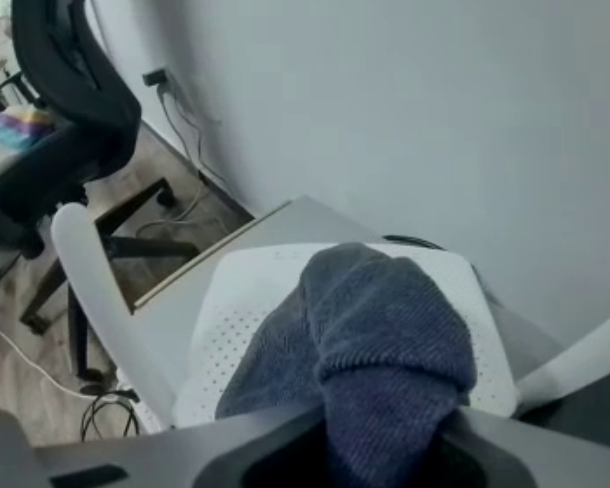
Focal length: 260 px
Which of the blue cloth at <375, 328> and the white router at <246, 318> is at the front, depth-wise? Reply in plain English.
Pretty sure it's the blue cloth.
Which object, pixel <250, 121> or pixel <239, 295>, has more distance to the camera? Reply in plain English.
Farther: pixel <250, 121>
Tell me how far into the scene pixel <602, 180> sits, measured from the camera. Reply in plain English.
It's 0.095 metres away.
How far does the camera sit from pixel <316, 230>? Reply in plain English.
Around 0.253 metres.
